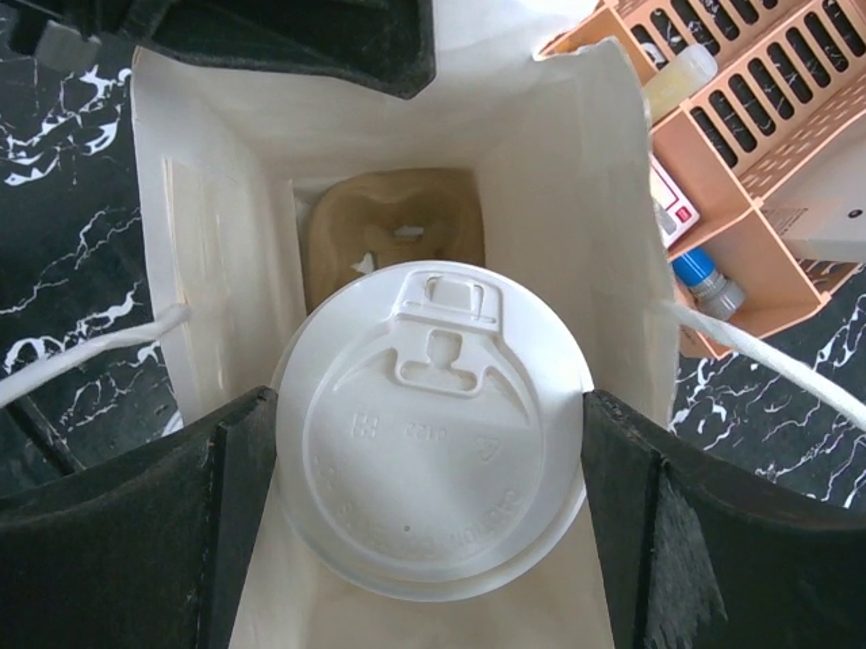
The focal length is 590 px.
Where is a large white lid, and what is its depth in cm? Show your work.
Pixel: (430, 379)
Opposite edges: (433, 262), (433, 599)
Size in pixels = 599 − 262 = 337 px
Actual size ≈ 8.3 cm
Distance from the camera = focal length × actual size ÷ size in pixels = 590 × 8.3 ÷ 337 = 14.5 cm
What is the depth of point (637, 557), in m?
0.101
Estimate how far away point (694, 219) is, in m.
0.426
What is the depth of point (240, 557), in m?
0.120
